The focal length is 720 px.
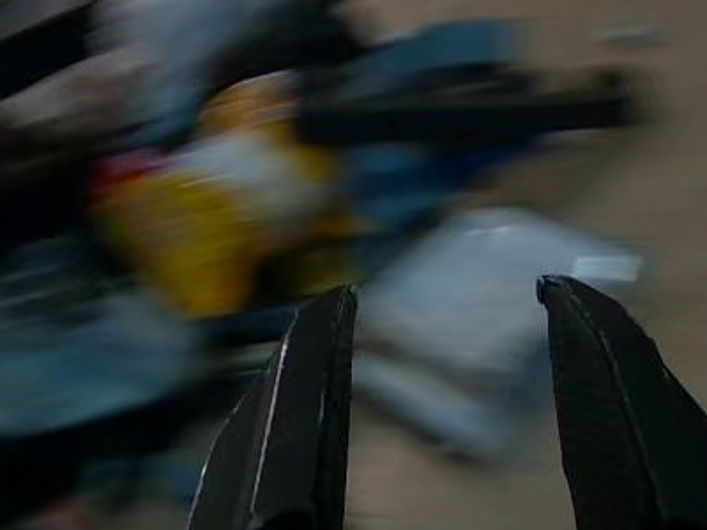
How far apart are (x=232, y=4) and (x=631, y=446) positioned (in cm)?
38.7

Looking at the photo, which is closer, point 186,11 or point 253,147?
point 253,147

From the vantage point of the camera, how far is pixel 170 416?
0.901 feet

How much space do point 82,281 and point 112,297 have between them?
1.5 cm

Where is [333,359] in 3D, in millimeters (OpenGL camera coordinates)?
(-2, -11, -89)

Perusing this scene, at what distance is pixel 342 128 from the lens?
0.29 m

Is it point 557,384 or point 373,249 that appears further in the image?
point 373,249

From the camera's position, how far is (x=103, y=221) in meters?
0.28

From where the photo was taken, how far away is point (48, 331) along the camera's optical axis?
256mm

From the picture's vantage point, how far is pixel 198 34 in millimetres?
397

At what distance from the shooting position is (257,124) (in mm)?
293

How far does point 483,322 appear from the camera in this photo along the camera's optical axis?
0.809 feet

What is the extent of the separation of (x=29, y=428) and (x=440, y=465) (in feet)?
0.45

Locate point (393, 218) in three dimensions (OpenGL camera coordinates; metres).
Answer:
(0.018, 0.021, -0.324)

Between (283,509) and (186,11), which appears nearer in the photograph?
(283,509)

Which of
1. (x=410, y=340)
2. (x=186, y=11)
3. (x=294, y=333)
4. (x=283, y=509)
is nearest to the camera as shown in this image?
(x=283, y=509)

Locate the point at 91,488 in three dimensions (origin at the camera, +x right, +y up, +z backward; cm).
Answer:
(-9.0, -7.6, -26.3)

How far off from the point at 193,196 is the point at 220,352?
60 mm

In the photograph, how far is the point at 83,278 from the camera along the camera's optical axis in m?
0.27

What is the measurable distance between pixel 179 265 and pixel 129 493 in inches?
3.18

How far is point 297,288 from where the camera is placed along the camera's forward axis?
0.30 m

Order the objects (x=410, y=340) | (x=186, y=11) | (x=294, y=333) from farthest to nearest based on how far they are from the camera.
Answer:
(x=186, y=11), (x=410, y=340), (x=294, y=333)

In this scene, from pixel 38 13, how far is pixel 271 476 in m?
0.26
